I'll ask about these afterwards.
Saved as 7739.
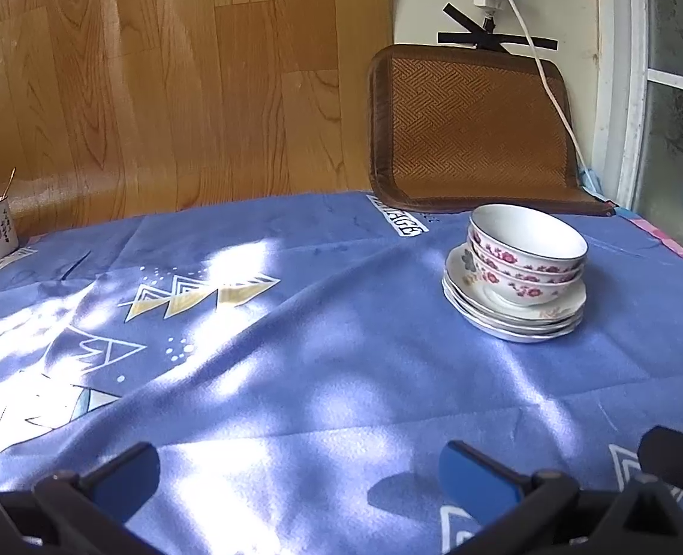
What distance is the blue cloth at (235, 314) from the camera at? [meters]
Estimated at 0.351 metres.
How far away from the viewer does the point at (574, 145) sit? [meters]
About 0.705 metres.
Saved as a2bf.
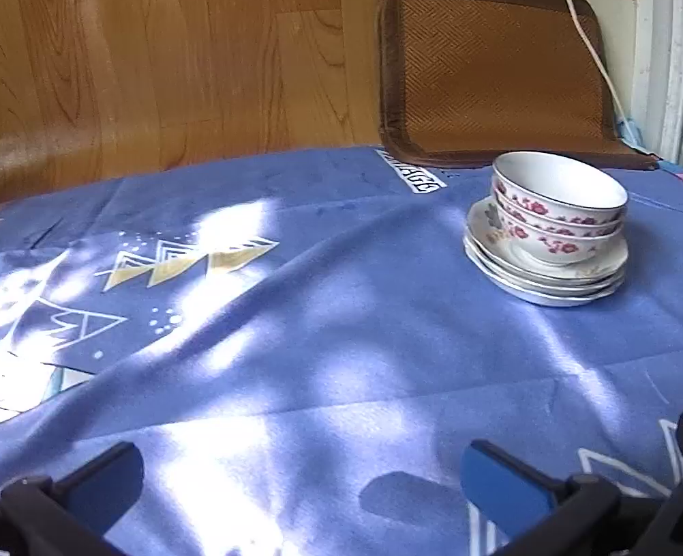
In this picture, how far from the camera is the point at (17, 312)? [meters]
0.330 metres or so.
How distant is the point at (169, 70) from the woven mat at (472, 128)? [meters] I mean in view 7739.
They're about 0.481 metres apart.
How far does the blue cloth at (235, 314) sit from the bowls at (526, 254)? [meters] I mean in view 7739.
Roughly 0.224 metres.
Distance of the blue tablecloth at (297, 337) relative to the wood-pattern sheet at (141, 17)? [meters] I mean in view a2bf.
Straight line: 0.548 metres.
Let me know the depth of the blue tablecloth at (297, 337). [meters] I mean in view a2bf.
I'd estimate 0.291 metres.
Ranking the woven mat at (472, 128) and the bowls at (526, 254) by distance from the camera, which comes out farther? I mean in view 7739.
The farther one is the woven mat.
